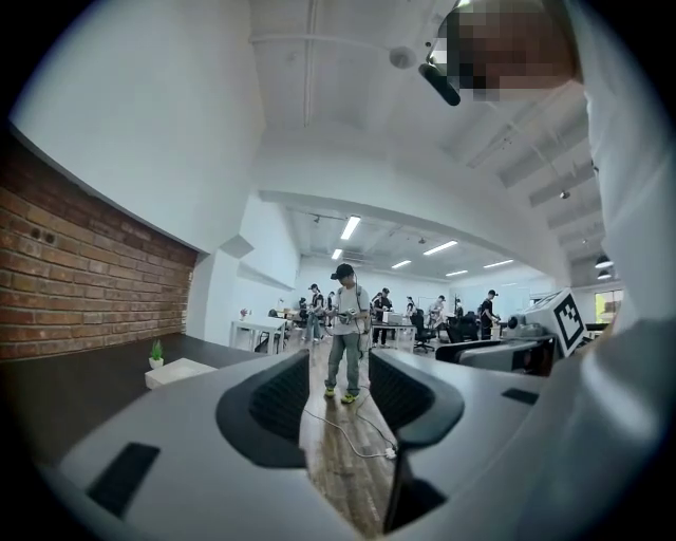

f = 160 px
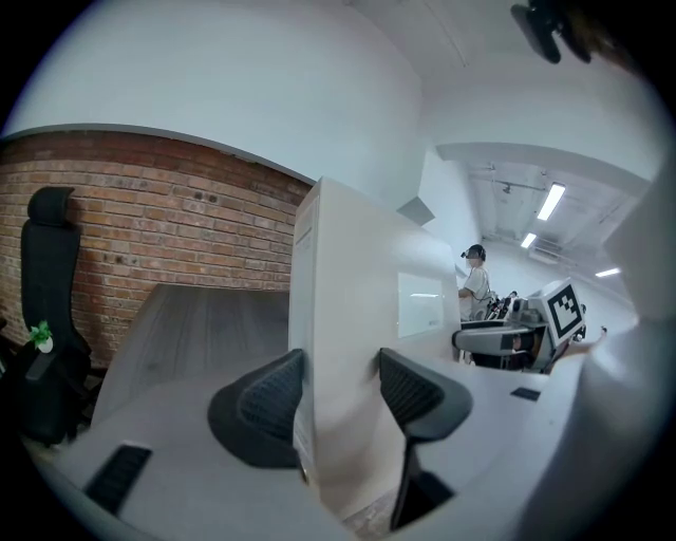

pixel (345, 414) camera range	0.08 metres
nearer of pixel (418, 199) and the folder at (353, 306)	The folder at (353, 306)
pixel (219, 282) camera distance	0.73 metres
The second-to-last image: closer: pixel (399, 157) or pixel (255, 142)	Pixel (255, 142)
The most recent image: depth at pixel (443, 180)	1.13 metres
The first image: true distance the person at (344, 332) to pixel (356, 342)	0.20 metres
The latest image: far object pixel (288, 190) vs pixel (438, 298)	Pixel (288, 190)
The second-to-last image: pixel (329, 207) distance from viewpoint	1.61 metres
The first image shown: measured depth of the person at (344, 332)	1.82 metres
